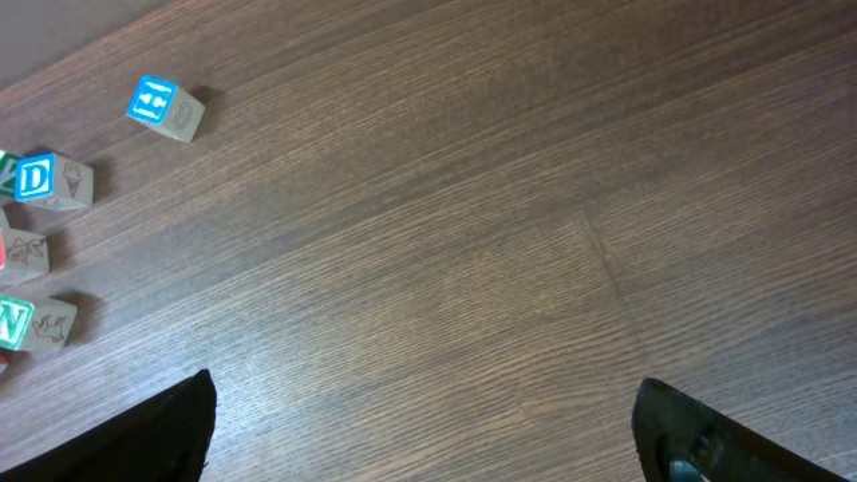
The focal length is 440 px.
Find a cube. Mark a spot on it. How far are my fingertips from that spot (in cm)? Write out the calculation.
Where the fingertips would meet: pixel (423, 399), depth: about 9.5 cm
Cube: pixel (165, 107), depth: about 28.6 cm
Forward = object depth - fingertip depth = 28.6 - 9.5 = 19.1 cm
Right of the fingertips: about -17.2 cm
Down from the fingertips: about -12.2 cm
Total distance = sqrt(forward^2 + right^2 + down^2) = sqrt(19.1^2 + (-17.2)^2 + (-12.2)^2) = 28.5 cm
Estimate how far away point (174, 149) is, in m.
0.314
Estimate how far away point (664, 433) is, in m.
0.083
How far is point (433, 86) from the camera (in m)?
0.293
